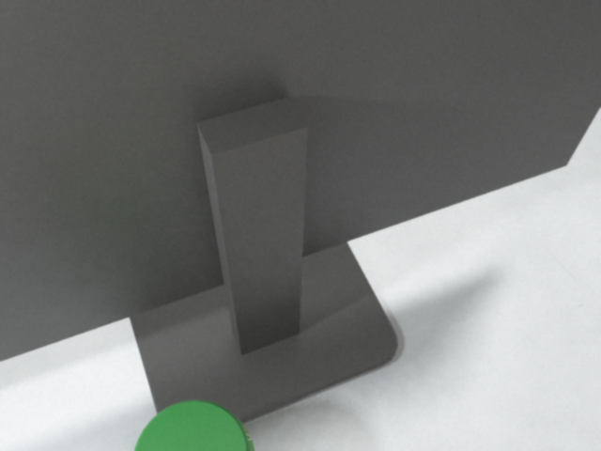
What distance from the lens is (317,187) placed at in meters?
0.439

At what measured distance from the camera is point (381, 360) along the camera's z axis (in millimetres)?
552

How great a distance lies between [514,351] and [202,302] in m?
0.289

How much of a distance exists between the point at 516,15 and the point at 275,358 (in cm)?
33.5

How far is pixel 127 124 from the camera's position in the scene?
1.065 ft

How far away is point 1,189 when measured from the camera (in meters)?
0.326

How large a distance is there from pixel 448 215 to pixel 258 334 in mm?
248

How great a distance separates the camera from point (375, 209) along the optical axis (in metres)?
0.495

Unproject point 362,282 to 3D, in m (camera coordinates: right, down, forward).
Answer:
(0.058, 0.054, 0.595)

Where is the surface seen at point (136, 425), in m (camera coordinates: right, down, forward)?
(-0.138, 0.168, 0.526)

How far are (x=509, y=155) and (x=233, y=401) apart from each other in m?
0.307

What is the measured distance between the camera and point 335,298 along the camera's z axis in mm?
585

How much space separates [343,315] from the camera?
576 mm

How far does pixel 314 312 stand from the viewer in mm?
577

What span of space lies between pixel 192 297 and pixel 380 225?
191 millimetres

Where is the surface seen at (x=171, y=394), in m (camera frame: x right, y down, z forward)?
(-0.109, 0.143, 0.531)

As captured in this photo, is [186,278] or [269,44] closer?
[269,44]

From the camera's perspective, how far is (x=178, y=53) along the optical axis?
302 mm

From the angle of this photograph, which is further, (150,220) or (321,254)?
(321,254)

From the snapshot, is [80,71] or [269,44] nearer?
[80,71]

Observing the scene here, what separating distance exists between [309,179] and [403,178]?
8.6 cm

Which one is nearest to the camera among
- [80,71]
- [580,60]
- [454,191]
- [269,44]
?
[80,71]

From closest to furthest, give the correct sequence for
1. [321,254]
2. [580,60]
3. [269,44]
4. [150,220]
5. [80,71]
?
1. [80,71]
2. [269,44]
3. [150,220]
4. [580,60]
5. [321,254]
